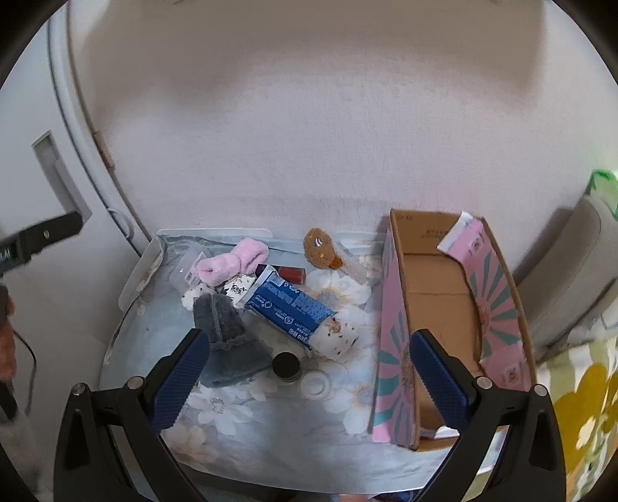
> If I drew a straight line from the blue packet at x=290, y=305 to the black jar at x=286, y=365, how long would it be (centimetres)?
Approximately 8.9 cm
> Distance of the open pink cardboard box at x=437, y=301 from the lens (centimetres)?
Approximately 32.8 cm
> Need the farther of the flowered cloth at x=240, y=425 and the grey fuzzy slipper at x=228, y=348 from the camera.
The grey fuzzy slipper
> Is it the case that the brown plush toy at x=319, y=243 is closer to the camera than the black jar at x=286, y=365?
No
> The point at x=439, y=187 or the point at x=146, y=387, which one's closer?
The point at x=146, y=387
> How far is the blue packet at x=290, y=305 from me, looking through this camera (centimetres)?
Approximately 33.5 cm
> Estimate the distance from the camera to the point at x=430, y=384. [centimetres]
Approximately 7.9 cm
